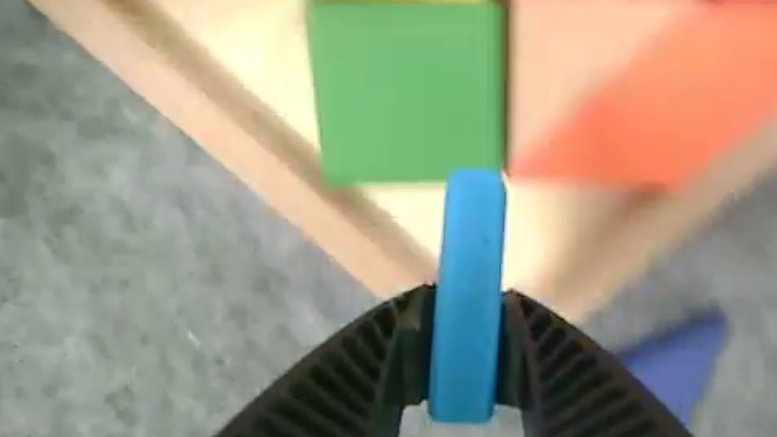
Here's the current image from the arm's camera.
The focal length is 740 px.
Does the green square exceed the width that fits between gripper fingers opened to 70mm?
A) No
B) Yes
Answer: A)
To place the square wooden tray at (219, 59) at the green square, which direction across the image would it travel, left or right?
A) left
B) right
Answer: B)
